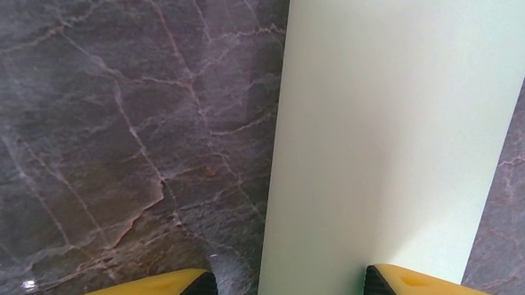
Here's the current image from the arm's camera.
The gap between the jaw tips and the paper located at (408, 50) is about 6.8cm.
